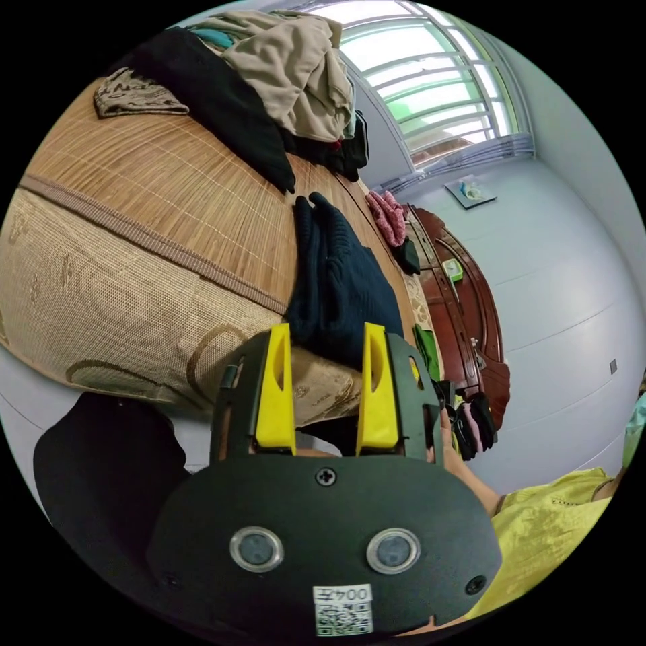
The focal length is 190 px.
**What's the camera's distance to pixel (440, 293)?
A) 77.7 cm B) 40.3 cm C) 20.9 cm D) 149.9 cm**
D

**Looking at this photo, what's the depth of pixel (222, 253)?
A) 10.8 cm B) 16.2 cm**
B

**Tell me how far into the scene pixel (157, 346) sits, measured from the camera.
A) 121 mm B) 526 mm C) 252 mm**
A

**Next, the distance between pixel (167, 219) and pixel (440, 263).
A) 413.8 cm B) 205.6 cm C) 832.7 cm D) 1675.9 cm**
B

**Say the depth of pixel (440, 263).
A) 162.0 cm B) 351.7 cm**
A

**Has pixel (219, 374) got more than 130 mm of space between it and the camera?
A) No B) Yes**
B

